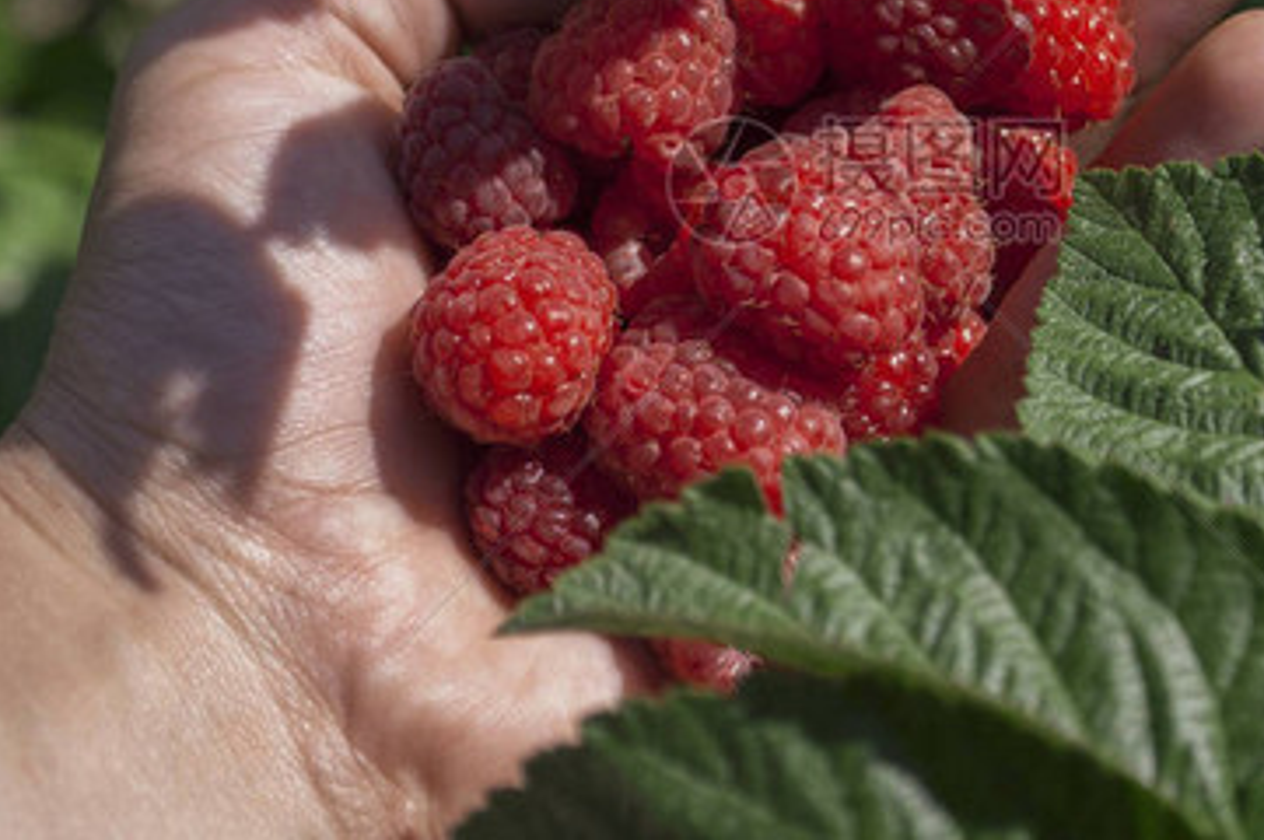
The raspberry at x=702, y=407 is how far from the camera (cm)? 23.4 cm, roughly.
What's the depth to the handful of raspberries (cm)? Its depth is about 23.7 cm.
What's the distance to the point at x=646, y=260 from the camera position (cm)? I'd estimate 25.9 cm.
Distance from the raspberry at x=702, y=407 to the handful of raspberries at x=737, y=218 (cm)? Just about 1.8 cm.
